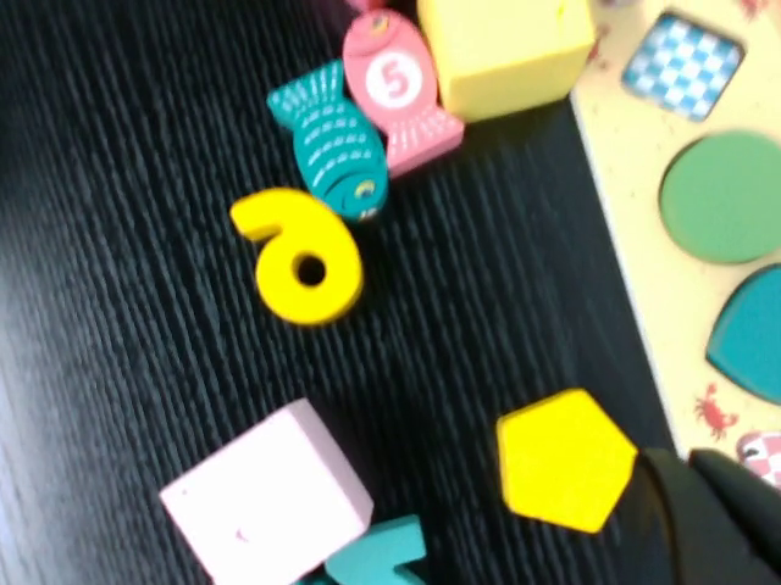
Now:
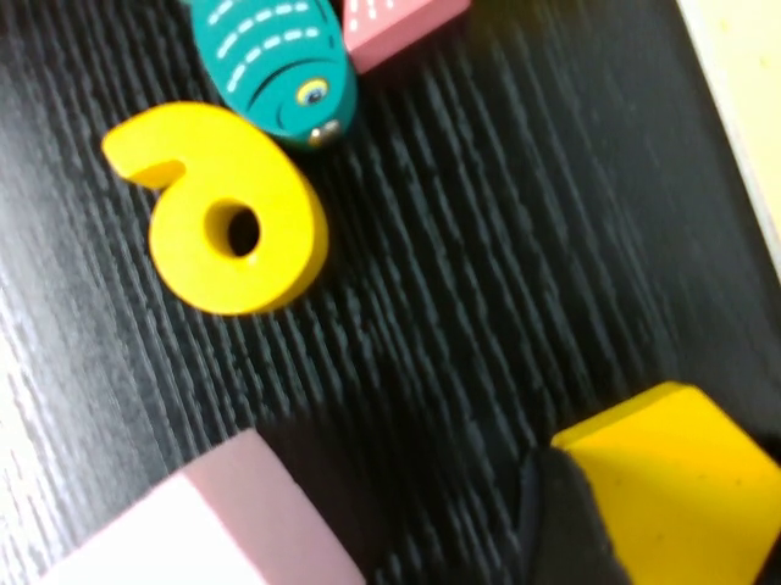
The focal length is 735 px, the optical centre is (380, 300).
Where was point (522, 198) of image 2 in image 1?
[487, 263]
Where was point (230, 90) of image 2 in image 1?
[313, 184]
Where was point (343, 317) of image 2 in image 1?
[369, 331]
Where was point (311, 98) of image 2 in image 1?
[364, 193]
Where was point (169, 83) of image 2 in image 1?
[267, 173]
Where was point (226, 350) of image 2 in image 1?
[291, 348]
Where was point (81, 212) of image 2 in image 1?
[202, 252]
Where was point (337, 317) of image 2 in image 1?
[365, 330]
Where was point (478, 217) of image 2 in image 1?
[459, 273]
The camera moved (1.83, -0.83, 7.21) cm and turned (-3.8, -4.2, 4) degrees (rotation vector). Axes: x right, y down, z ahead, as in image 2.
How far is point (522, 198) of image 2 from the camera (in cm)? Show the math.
In image 1: (487, 263)
Lens distortion: small
With the camera's turn undone = (487, 263) rotated by (3.8, 4.2, -4) degrees = (539, 204)
Parallax in x = 539 - 522 = 17 px
Pixels from centre = 539 - 380 = 159 px
Depth = (focal length × move right - pixels from centre × move ahead) / parallax = (735 × 1.83 - 159 × 7.21) / 17 = (1345.05 - 1146.39) / 17 = 198.66 / 17 = 11.7 cm
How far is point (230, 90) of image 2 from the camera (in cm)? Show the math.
In image 1: (313, 184)
Lens distortion: small
With the camera's turn undone = (313, 184) rotated by (3.8, 4.2, -4) degrees = (357, 137)
Parallax in x = 357 - 230 = 127 px
Pixels from centre = 357 - 380 = -23 px
Depth = (focal length × move right - pixels from centre × move ahead) / parallax = (735 × 1.83 - (-23) × 7.21) / 127 = (1345.05 - (-165.83)) / 127 = 1510.88 / 127 = 11.9 cm
